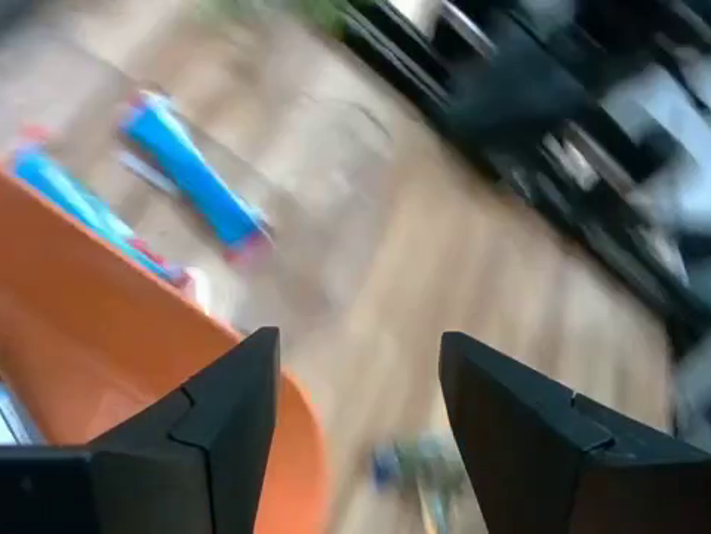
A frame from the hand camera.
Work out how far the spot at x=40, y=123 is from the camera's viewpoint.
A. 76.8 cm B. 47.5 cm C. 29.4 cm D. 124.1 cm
C. 29.4 cm

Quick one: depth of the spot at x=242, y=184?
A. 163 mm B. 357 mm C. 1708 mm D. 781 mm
B. 357 mm

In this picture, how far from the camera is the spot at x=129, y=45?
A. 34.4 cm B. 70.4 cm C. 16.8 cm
A. 34.4 cm

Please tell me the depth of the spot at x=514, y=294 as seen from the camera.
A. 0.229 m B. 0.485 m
B. 0.485 m

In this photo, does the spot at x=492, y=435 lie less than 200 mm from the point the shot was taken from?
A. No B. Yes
B. Yes

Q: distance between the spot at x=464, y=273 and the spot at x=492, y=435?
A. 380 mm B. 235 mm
A. 380 mm

